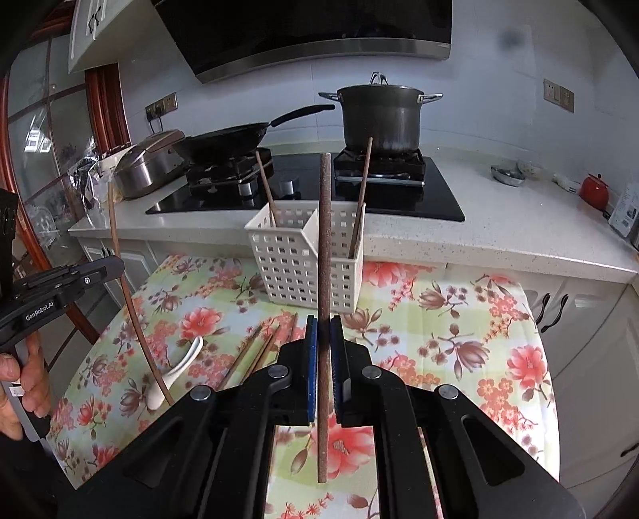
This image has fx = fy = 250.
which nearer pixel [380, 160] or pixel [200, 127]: pixel [380, 160]
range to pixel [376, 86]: 15 inches
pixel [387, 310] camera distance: 14 inches
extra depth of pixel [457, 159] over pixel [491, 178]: 6 inches
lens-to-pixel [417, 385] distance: 10 inches
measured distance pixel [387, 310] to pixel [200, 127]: 43 inches
